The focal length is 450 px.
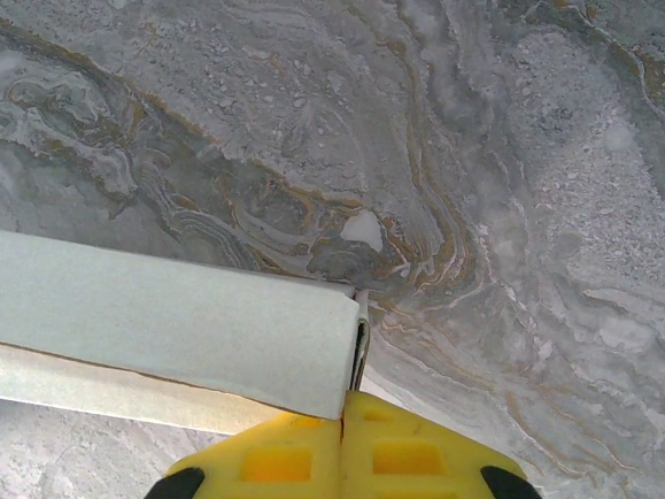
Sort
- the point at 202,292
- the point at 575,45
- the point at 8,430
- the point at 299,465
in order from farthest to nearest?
the point at 8,430 > the point at 575,45 > the point at 202,292 > the point at 299,465

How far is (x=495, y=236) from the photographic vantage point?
0.708ft

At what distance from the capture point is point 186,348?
87 mm

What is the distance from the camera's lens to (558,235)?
0.21 metres

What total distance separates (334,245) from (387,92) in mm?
80

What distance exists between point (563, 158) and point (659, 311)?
0.09 meters

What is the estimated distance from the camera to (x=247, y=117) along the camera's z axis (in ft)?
0.75

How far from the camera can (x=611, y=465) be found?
211mm

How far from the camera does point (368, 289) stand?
0.730 ft

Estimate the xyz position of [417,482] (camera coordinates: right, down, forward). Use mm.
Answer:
(12, 32, 61)

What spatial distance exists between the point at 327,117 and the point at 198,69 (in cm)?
7.3

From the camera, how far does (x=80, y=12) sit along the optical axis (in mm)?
240

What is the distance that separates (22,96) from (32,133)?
2.2cm

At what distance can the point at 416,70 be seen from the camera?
21.9 centimetres

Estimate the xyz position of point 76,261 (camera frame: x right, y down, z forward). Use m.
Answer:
(-0.056, 0.003, 0.098)

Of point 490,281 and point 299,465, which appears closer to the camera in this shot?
point 299,465

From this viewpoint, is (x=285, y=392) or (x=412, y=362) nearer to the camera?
(x=285, y=392)

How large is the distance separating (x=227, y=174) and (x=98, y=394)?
0.513 feet

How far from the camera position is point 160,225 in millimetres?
236

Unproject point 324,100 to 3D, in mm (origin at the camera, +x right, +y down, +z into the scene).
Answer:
(-4, -75, 225)

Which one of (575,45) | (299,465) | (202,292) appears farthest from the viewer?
(575,45)

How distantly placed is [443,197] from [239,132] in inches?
4.27

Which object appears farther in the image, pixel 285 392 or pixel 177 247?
pixel 177 247
